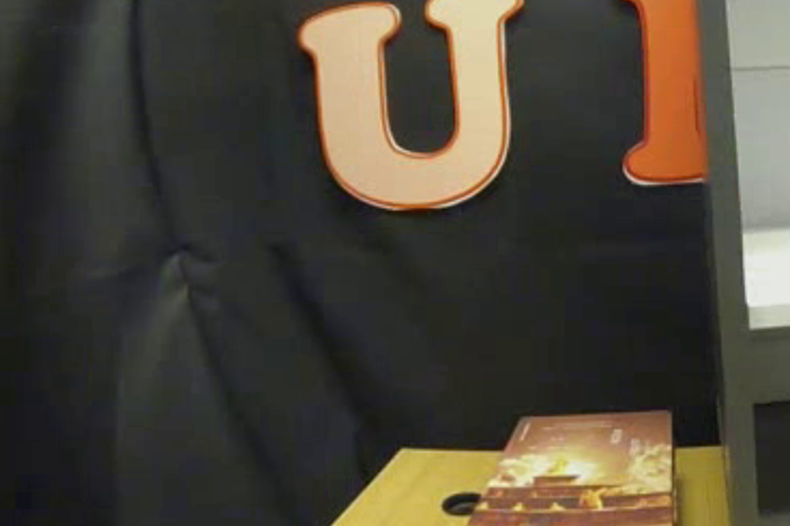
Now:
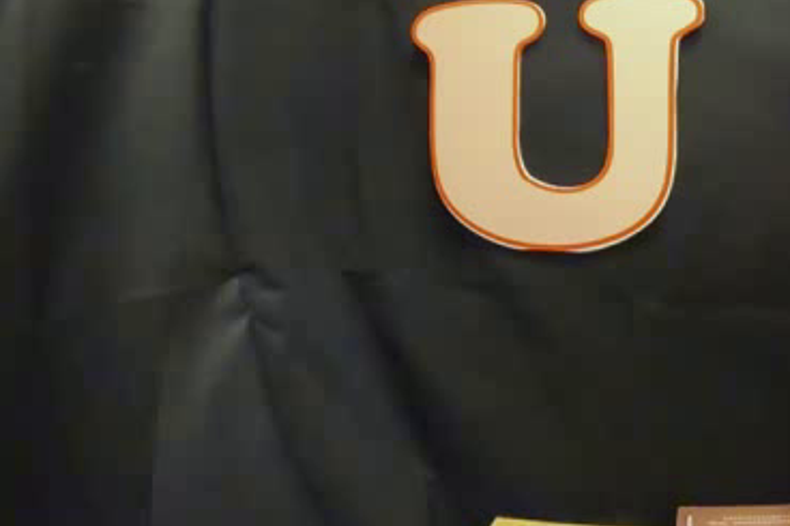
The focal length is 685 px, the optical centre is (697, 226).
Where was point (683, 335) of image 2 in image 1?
[531, 274]
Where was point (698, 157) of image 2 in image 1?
[528, 119]
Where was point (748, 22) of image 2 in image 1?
[567, 1]
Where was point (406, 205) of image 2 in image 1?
[309, 181]
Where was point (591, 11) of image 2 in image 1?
[434, 7]
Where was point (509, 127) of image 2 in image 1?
[379, 109]
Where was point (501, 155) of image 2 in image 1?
[375, 133]
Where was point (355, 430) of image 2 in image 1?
[283, 379]
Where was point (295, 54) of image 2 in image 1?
[210, 66]
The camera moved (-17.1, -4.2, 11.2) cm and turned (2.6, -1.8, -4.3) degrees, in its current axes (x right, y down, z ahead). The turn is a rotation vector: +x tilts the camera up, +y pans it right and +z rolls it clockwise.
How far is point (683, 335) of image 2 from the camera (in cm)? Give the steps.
In image 1: (531, 274)
Lens distortion: too large to triangulate
Estimated depth: about 71.6 cm
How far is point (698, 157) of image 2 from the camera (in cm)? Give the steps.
In image 1: (528, 119)
Lens distortion: too large to triangulate
Estimated depth: about 70.1 cm
